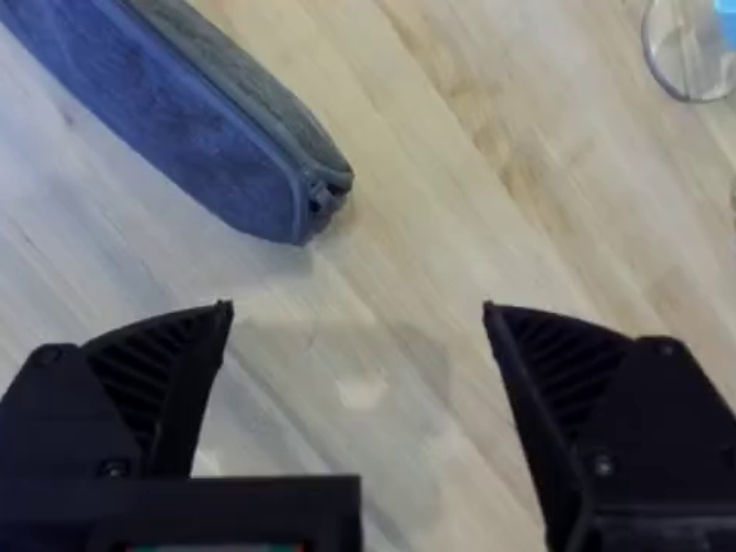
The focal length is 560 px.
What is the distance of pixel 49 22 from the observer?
0.282m

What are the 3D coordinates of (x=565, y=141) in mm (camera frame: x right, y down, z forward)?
(151, -103, 434)

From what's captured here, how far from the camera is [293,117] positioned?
30.7 cm

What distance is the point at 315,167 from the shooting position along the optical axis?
308mm

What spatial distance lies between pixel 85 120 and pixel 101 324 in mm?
126

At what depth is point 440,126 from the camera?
1.329 feet

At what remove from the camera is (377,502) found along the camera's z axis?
0.392m

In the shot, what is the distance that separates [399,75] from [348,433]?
253 millimetres

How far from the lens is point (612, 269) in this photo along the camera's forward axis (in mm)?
446

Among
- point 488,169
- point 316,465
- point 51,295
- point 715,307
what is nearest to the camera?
point 51,295

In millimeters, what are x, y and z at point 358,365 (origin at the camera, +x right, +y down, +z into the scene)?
(-7, 62, 388)

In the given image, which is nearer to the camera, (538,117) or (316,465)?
(316,465)

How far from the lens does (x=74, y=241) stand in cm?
33.7

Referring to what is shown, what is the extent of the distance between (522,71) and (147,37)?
27.5 centimetres

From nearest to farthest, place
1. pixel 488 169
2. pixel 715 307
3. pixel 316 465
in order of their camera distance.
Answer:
pixel 316 465
pixel 488 169
pixel 715 307

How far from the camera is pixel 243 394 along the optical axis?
36.7 centimetres

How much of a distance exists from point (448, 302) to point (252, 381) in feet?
0.486

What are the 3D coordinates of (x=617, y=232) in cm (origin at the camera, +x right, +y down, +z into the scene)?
(19.6, -3.5, 44.7)

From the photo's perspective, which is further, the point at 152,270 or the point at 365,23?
the point at 365,23

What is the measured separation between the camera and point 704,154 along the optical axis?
1.550 feet

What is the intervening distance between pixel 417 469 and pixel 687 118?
35.8 cm

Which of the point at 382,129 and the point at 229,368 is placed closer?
the point at 229,368

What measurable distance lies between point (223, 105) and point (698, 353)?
0.422 m
